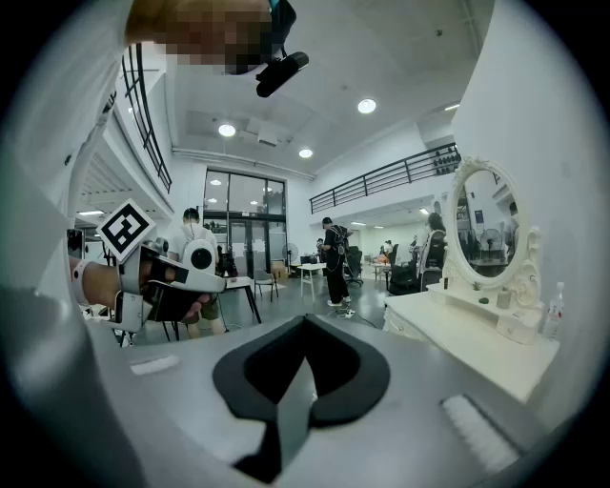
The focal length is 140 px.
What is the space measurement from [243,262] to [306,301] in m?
3.28

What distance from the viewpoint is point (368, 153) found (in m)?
4.40

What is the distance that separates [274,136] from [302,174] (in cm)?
233.7

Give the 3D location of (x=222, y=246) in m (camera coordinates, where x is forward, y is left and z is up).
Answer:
(4.725, 2.871, -0.143)

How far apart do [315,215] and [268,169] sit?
2.89 m

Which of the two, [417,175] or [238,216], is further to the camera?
[238,216]

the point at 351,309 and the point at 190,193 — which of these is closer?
the point at 351,309

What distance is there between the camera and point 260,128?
12.783 feet

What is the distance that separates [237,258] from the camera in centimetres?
506.9

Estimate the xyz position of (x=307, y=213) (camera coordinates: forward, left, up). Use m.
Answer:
(6.628, -0.133, 1.306)

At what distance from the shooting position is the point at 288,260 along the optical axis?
583.1 centimetres

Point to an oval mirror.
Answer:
(486, 225)

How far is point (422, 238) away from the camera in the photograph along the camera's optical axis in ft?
4.79

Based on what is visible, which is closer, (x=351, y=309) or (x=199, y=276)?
(x=199, y=276)

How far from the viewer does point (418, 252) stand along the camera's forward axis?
1.49 m

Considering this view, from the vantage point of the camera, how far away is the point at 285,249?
6.06m

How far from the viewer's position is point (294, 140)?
4.81 metres

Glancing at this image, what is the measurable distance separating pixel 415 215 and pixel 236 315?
6.38 metres
